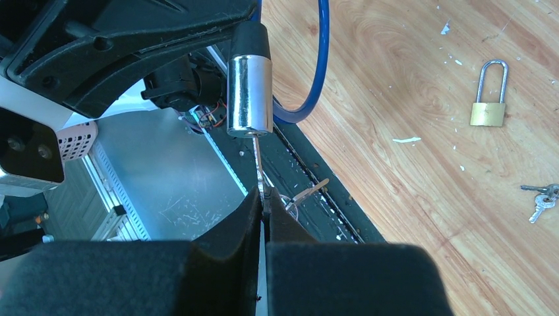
To get the key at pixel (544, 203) over to the chrome cylinder, would it have to move closer to the camera or farther from the camera? Return JSON. Answer: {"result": "closer"}
To place the small brass padlock at the chrome cylinder, which direction across the image would it travel, left or right? Return JSON. Answer: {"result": "left"}
Take the small brass padlock as the reference point: in the frame, is the key up or down from it? Return JSON. Answer: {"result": "down"}
Judging by depth from the camera, is the small brass padlock farther or closer than the chrome cylinder? Return JSON. Answer: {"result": "farther"}
